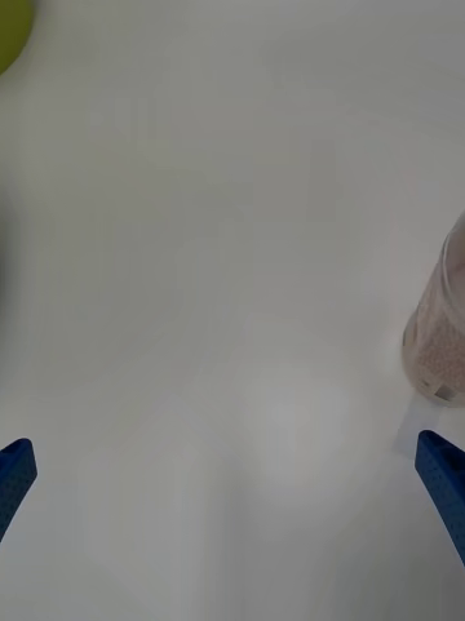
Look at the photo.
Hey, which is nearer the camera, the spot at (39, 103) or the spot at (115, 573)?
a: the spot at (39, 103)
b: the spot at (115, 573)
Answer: b
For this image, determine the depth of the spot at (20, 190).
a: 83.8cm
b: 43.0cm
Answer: b
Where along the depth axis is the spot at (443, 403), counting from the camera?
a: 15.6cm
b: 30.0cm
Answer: b
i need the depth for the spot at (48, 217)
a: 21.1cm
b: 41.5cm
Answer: b
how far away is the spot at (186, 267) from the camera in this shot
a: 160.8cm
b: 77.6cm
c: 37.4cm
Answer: c
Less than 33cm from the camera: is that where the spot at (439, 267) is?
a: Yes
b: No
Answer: a
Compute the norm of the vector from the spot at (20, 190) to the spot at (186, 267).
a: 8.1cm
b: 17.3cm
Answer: b
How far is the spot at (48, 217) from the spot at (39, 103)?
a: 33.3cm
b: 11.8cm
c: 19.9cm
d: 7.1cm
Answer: b
